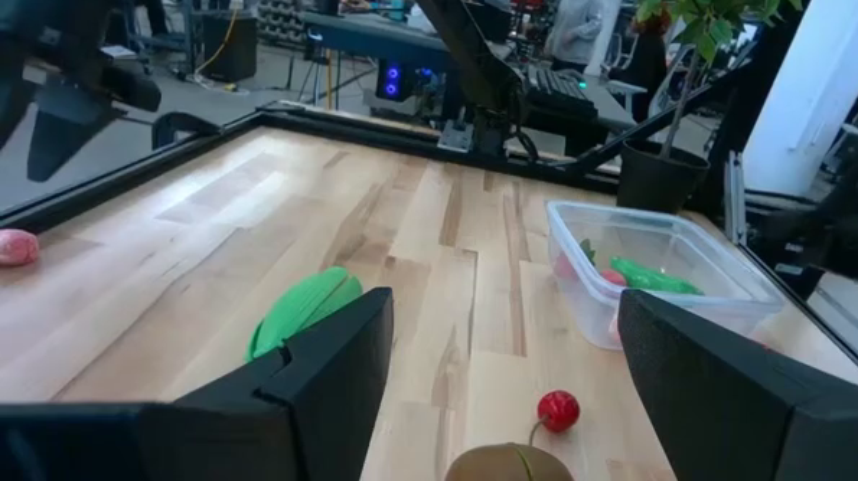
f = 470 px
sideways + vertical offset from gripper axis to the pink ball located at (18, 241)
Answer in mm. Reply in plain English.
In the gripper's frame, pointing the fingers straight at the pink ball located at (18, 241) calls for a shift of 333 mm to the left and 68 mm down.
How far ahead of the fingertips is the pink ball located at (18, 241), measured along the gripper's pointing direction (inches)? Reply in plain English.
Along where the gripper points, the separation between its tips and the pink ball located at (18, 241) is 8.3 in.
